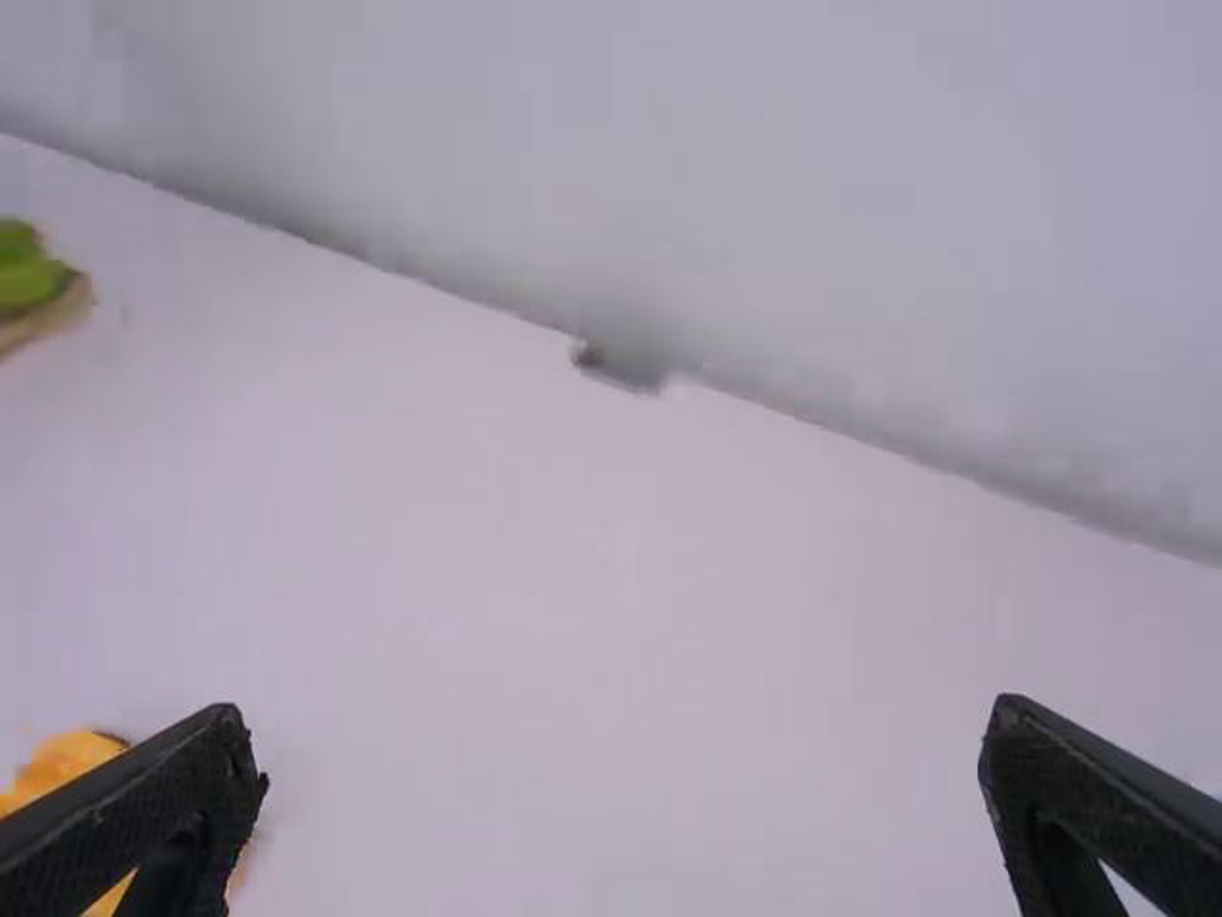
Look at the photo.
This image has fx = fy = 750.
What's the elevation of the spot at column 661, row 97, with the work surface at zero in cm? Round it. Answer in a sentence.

Measured up from the work surface, the spot at column 661, row 97 is at 16 cm.

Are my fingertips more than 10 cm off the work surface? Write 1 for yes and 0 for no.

1

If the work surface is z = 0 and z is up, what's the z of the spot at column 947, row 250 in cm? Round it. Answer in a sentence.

Relative to the work surface, the height of the spot at column 947, row 250 is 12 cm.

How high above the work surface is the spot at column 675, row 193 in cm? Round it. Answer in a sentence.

Measured up from the work surface, the spot at column 675, row 193 is at 11 cm.

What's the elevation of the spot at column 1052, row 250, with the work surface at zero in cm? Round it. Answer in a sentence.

Relative to the work surface, the height of the spot at column 1052, row 250 is 14 cm.

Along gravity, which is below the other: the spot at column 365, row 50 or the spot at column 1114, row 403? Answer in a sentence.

Of the spot at column 365, row 50 and the spot at column 1114, row 403, the spot at column 1114, row 403 is lower.

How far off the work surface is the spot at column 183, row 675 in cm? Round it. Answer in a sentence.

Relative to the work surface, the height of the spot at column 183, row 675 is 0 cm.

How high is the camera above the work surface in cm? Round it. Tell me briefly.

The camera is 33 cm above the work surface.

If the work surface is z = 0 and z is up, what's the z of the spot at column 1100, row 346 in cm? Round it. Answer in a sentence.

The spot at column 1100, row 346 is 9 cm above the work surface.

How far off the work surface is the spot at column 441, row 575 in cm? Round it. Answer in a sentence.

Measured up from the work surface, the spot at column 441, row 575 is at 0 cm.

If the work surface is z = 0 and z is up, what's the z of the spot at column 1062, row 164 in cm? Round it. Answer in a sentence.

Relative to the work surface, the height of the spot at column 1062, row 164 is 18 cm.

